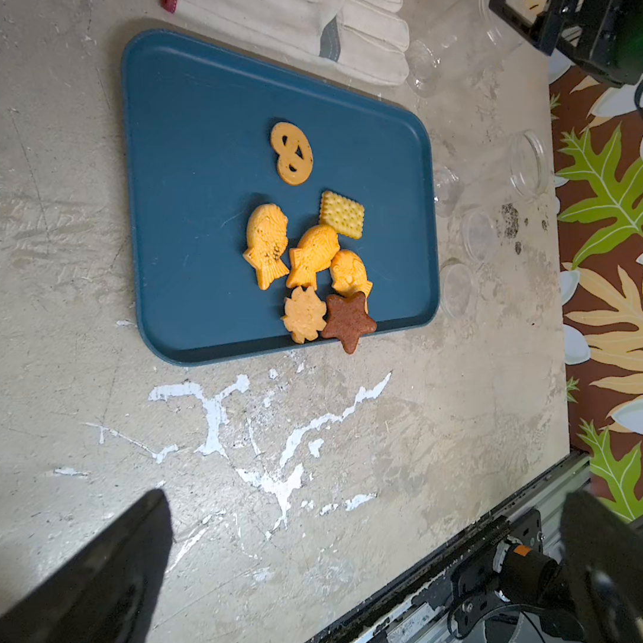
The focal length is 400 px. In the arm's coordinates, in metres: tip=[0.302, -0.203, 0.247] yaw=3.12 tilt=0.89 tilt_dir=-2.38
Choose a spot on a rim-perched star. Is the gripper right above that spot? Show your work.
Rim-perched star: pixel (349, 323)
Going straight down, the gripper lands at: (141, 401)
Gap right in the picture ≈ 0.155 m
Gap up in the picture ≈ 0.052 m
Picture right, in the arm's axes = (cos(yaw), sin(yaw)) = (cos(3.12), sin(3.12)) = (-1.000, 0.022)
Picture up, in the arm's axes = (-sin(yaw), cos(yaw)) = (-0.022, -1.000)
Move = gap right × picture right + gap up × picture up = 0.155 × (-1.000, 0.022) + 0.052 × (-0.022, -1.000) = (-0.156, -0.049) m
Goal = tip + move = (0.302, -0.203) + (-0.156, -0.049) = (0.146, -0.252) m
Length of the move = √((-0.156)² + (-0.049)²) = 0.164 m
Lined up (within 0.02 m)? 0.164 ≥ 0.02, so no
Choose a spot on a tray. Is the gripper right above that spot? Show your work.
Tray: pixel (184, 125)
Going straight down, the gripper lands at: (141, 401)
Gap right in the picture ≈ 0.016 m
Gap up in the picture ≈ 0.184 m
Picture right, in the arm's axes = (cos(yaw), sin(yaw)) = (cos(3.12), sin(3.12)) = (-1.000, 0.022)
Picture up, in the arm's axes = (-sin(yaw), cos(yaw)) = (-0.022, -1.000)
Move = gap right × picture right + gap up × picture up = 0.016 × (-1.000, 0.022) + 0.184 × (-0.022, -1.000) = (-0.020, -0.184) m
Goal = tip + move = (0.302, -0.203) + (-0.020, -0.184) = (0.282, -0.387) m
Length of the move = √((-0.020)² + (-0.184)²) = 0.185 m
Lined up (within 0.02 m)? 0.185 ≥ 0.02, so no
